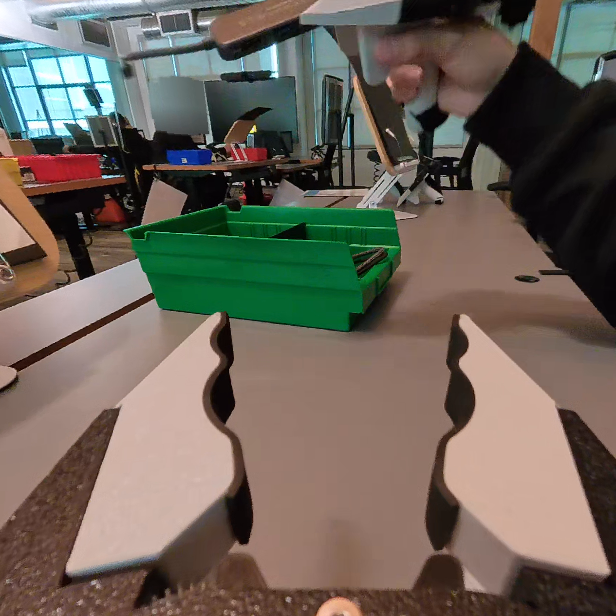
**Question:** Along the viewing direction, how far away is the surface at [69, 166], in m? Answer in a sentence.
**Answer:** The surface at [69, 166] appears at a camera distance of 2.055 m.

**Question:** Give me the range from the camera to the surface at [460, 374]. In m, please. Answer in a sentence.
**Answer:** The surface at [460, 374] is at a depth of 0.099 m.

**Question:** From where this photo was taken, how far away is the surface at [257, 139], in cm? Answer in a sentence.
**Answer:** Seen from the camera, the surface at [257, 139] lies at a depth of 534.1 cm.

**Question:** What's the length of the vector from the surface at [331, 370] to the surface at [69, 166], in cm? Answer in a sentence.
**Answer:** The straight-line distance between the surface at [331, 370] and the surface at [69, 166] is 214.8 cm.

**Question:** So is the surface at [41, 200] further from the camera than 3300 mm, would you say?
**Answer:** nope

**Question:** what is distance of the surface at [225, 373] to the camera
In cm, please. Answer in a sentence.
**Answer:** Measured from the camera, the surface at [225, 373] is 10.6 cm away.

